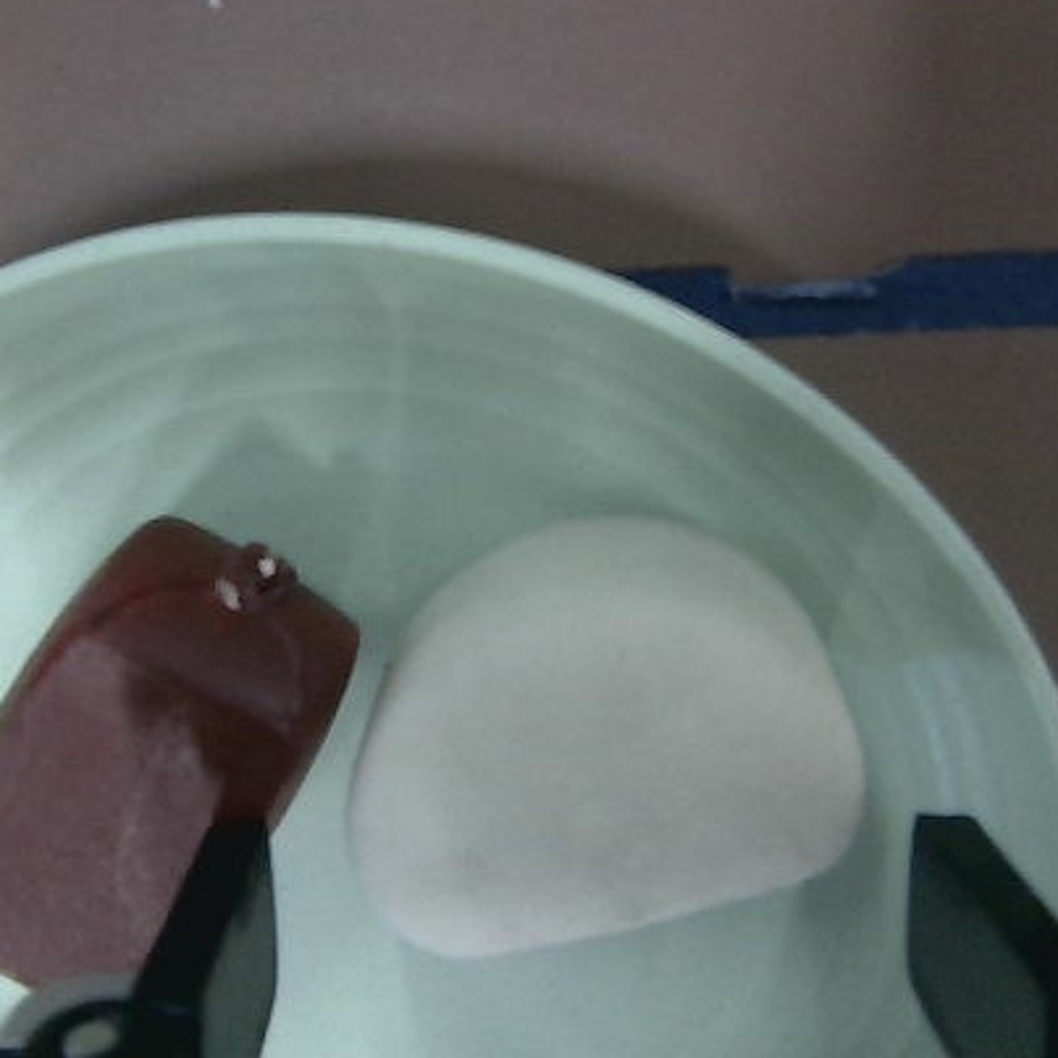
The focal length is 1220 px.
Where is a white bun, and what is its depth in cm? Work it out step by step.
Position in the image: (605, 733)
Endpoints: (352, 796), (828, 663)
Apparent size = sqrt((828 - 352)^2 + (796 - 663)^2) = 494 px
True size: about 6.9 cm
Depth = focal length * true size / apparent size = 1220 * 6.9 / 494 = 17.0 cm
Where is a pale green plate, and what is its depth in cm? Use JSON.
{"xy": [431, 363], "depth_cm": 16.0}
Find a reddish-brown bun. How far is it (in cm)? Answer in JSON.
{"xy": [127, 781], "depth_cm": 14.4}
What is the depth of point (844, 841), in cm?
17.0
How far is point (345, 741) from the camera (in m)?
0.185
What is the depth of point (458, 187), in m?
0.162
